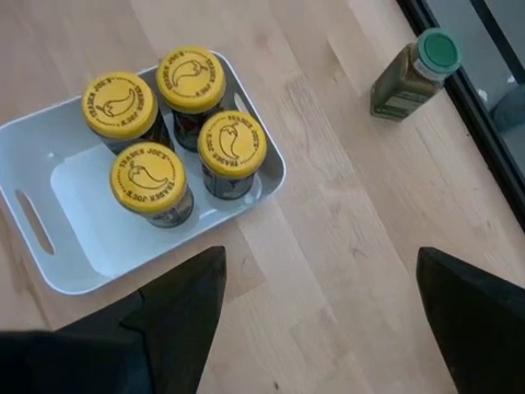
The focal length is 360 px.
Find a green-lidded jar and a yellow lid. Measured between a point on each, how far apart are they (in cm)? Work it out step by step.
Green-lidded jar: pixel (409, 82), depth ≈ 33.3 cm
Yellow lid: pixel (190, 77), depth ≈ 25.6 cm
Gap in the image plane ≈ 18.6 cm
Depth gap = 33.3 - 25.6 = 7.7 cm
Distance = sqrt(gap in the image plane^2 + depth gap^2) = sqrt(18.6^2 + 7.7^2) = 20.1 cm
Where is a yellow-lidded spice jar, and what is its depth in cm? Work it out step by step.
Pixel: (151, 190)
Edge pixels: (137, 212), (173, 152)
Size in pixels = sqrt((173 - 137)^2 + (212 - 152)^2) = 70 px
True size ≈ 4.7 cm
Distance from the camera = focal length * true size / size in pixels = 360 * 4.7 / 70 = 24.2 cm
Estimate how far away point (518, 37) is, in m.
1.544
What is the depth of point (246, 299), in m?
0.345
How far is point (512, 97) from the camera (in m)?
1.308
